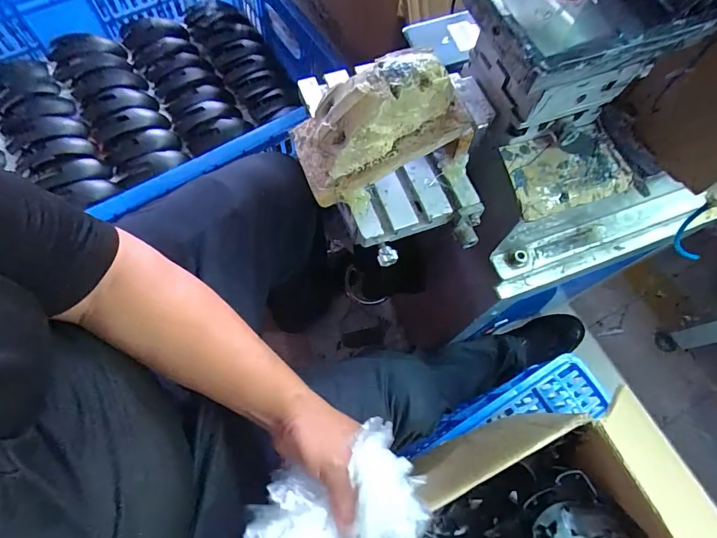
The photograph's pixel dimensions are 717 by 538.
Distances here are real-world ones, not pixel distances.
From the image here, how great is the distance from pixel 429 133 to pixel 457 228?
96mm

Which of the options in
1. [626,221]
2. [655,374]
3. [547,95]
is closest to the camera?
[547,95]

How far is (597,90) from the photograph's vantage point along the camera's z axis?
0.36 meters

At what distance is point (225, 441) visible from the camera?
457 mm

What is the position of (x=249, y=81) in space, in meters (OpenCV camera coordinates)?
(-0.195, -0.336, 0.732)

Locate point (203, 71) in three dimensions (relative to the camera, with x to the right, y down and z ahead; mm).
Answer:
(-275, -351, 725)

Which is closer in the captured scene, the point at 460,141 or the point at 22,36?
the point at 460,141

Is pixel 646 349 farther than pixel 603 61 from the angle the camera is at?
Yes

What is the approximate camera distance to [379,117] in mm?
315

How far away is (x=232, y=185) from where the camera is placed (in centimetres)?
53.0

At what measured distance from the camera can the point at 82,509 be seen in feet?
0.84

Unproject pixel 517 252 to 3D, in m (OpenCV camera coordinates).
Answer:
(0.183, -0.020, 0.472)

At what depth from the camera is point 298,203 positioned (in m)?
0.60

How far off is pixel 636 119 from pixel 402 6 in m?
0.32

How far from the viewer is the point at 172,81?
2.401 ft

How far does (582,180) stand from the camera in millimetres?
391

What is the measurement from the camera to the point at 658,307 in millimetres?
1158

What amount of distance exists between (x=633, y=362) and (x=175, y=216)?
1.22 meters

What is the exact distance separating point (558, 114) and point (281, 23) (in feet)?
1.84

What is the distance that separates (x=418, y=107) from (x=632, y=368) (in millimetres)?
1141

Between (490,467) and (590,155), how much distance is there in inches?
13.38

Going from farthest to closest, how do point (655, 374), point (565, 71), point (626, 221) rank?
point (655, 374), point (626, 221), point (565, 71)

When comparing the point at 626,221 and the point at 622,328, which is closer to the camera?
the point at 626,221
